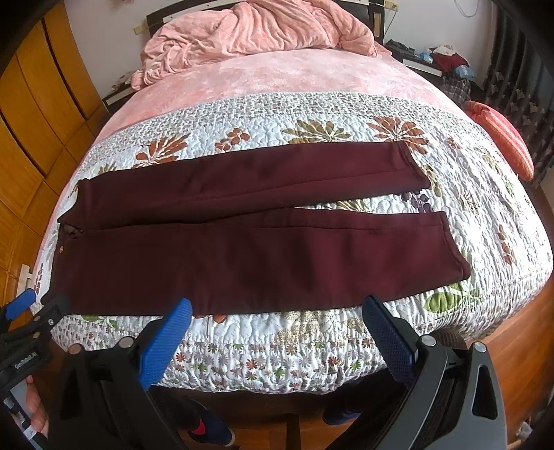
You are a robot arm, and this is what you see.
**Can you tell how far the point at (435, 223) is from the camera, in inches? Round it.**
About 11 in

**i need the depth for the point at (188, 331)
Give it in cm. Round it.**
About 25 cm

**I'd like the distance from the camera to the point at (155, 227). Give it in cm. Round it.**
About 32 cm

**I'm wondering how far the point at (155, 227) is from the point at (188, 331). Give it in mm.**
About 185 mm

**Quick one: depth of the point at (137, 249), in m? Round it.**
About 0.31 m

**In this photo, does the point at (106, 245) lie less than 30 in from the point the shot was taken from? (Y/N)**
Y

